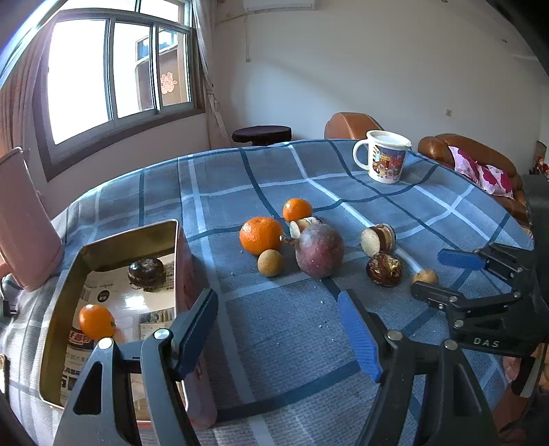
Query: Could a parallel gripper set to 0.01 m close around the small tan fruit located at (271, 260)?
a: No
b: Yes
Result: a
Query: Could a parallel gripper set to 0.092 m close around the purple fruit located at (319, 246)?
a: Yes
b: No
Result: a
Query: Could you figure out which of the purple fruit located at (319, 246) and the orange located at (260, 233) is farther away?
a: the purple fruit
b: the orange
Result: b
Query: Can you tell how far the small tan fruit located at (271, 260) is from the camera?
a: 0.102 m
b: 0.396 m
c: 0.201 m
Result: c
